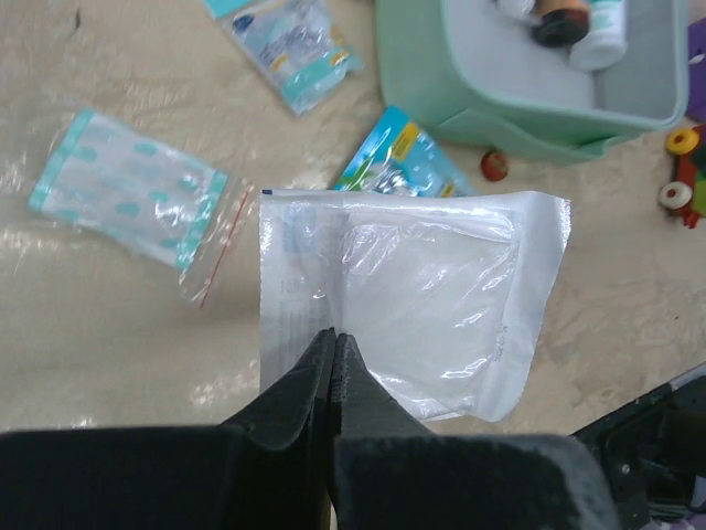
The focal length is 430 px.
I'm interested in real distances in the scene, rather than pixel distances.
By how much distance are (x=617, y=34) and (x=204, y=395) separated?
1.455ft

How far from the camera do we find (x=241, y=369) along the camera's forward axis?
28.1cm

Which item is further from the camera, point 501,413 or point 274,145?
point 274,145

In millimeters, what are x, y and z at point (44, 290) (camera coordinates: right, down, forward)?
(-175, 12, 236)

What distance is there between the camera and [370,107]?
0.325 meters

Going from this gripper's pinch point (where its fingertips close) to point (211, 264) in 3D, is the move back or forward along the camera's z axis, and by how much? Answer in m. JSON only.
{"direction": "forward", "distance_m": 0.125}

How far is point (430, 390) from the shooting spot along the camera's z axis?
158mm

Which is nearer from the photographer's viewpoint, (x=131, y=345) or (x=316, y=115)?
(x=131, y=345)

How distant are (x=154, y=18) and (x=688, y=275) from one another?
0.585 metres

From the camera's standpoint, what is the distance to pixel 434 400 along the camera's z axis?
0.159 metres

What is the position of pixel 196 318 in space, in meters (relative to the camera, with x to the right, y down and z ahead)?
(-0.103, 0.031, 0.270)

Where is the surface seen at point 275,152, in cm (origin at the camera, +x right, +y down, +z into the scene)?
(-5.8, -7.9, 29.4)

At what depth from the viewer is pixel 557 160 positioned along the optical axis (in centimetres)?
36.0

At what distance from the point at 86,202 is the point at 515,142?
295 millimetres

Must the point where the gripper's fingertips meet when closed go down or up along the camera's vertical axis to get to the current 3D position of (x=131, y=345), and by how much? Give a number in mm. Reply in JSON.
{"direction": "down", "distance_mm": 21}

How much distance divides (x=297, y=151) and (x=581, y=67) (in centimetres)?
30.0

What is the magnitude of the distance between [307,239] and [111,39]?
216 mm

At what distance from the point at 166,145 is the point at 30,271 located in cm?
10.3

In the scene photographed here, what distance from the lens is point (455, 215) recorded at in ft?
0.472

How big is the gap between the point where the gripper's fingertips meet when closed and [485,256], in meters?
0.059

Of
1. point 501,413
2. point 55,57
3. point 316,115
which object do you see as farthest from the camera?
point 316,115

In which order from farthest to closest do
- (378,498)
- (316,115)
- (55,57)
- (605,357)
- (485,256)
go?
(605,357) > (316,115) > (55,57) > (485,256) > (378,498)

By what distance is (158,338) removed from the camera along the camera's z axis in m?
0.260

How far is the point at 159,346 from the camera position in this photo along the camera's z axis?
0.854 feet

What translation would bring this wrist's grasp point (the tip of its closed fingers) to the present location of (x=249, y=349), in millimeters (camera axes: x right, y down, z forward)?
(-65, 29, 135)

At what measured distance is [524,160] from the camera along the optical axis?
1.282 feet
